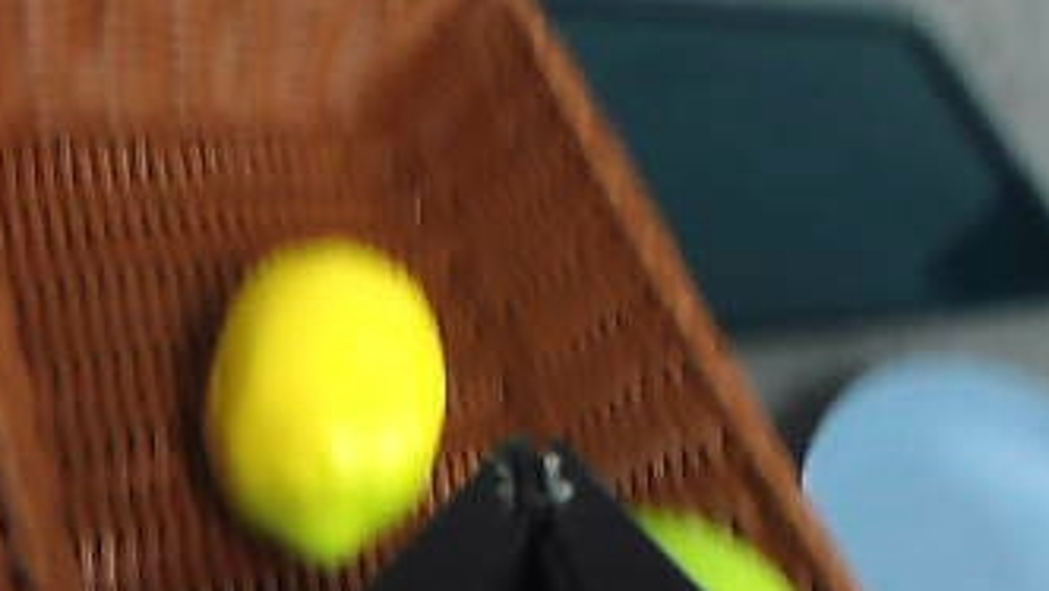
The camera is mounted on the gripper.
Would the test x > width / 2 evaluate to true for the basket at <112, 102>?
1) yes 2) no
2)
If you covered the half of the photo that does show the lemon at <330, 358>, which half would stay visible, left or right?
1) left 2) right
2)
